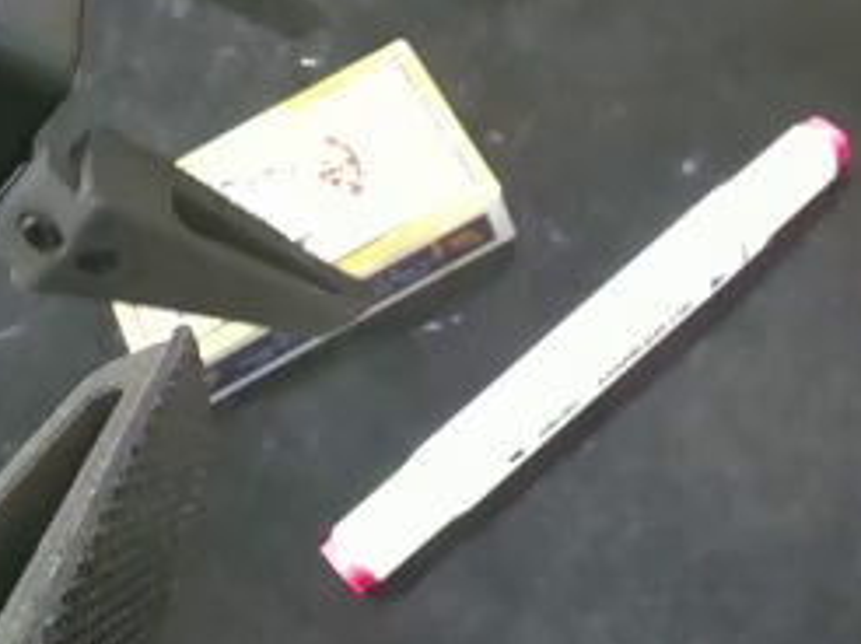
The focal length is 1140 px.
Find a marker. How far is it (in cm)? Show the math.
Pixel: (701, 250)
Endpoints: (338, 573), (839, 130)
Size in pixels = √((839 − 338)² + (573 − 130)²) = 669 px
Physical size ≈ 15.0 cm
Depth = focal length × physical size ÷ size in pixels = 1140 × 15.0 ÷ 669 = 25.6 cm
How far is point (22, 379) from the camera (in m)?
0.29
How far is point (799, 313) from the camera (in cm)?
25.5
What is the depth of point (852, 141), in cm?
27.2
